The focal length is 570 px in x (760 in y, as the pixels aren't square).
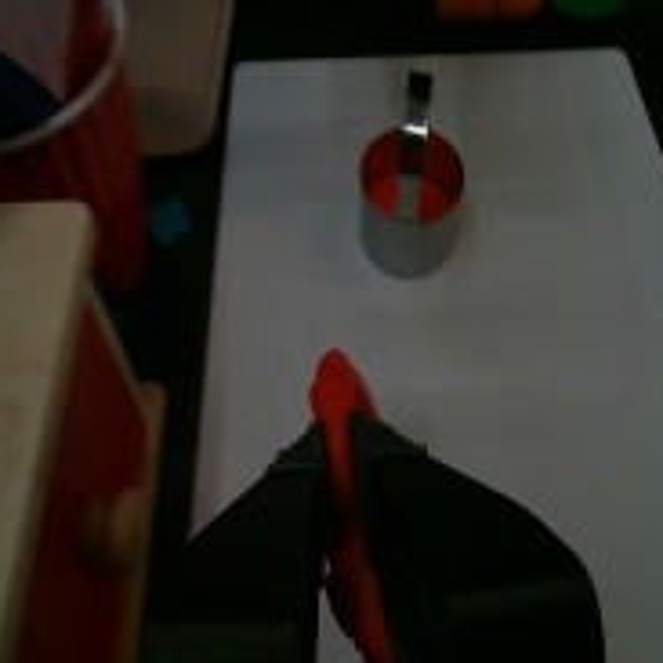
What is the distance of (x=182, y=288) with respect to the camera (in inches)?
11.76

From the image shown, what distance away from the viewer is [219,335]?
28.5cm

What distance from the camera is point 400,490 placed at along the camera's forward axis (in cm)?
10.0

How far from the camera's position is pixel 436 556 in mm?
80

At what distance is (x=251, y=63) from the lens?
0.375 m

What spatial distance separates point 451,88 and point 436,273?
4.42 inches

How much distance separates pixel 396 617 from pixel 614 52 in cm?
35.9

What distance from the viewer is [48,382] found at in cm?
16.3

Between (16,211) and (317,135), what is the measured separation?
0.191 meters

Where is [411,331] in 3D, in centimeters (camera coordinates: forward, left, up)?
(28.2, -3.9, 0.0)

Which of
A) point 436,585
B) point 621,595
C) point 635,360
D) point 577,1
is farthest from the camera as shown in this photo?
point 577,1

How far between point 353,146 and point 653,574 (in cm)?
22.6

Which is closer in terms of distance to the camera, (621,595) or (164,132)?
(621,595)

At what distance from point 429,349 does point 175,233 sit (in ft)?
0.483

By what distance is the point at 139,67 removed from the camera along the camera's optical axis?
14.82 inches

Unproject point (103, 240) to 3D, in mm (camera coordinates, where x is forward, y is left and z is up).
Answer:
(267, 108, 32)

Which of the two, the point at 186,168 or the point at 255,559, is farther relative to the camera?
the point at 186,168

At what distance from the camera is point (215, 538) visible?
0.288ft

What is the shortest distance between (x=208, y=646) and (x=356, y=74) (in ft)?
1.105

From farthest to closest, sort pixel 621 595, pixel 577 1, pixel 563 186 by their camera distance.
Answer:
pixel 577 1
pixel 563 186
pixel 621 595

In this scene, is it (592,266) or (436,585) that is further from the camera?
(592,266)

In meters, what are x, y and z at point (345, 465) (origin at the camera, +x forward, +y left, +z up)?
(0.124, -0.003, -0.022)

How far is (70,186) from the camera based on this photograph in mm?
239
